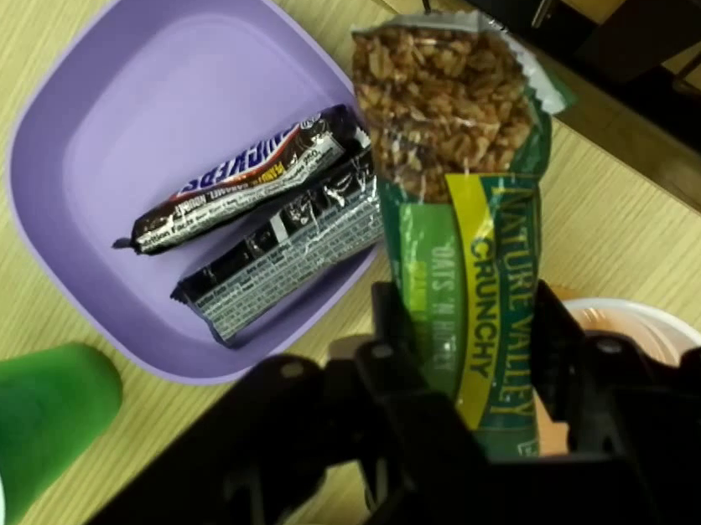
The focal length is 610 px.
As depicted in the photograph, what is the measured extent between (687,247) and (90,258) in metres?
0.313

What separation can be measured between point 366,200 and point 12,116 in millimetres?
221

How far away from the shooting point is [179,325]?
1.128 feet

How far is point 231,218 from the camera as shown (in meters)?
0.304

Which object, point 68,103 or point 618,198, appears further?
point 68,103

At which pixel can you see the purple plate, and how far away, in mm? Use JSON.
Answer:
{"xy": [168, 62], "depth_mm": 326}

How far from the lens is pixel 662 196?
0.970 feet

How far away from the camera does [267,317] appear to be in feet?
1.103

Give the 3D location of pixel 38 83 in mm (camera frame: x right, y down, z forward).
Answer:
(-158, -91, 309)

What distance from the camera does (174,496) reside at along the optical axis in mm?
87

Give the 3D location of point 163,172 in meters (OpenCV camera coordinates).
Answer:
(-0.102, -0.050, 0.334)

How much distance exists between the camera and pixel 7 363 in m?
0.301

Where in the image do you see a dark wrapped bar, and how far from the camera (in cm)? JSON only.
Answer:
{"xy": [286, 253], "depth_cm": 29.0}

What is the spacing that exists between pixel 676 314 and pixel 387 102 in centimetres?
22.6

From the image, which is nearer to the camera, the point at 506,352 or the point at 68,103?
the point at 506,352

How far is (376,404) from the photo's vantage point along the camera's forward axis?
0.104 m

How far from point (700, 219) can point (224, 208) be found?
23.0 cm

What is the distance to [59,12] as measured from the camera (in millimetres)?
334

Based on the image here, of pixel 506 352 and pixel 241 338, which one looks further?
pixel 241 338
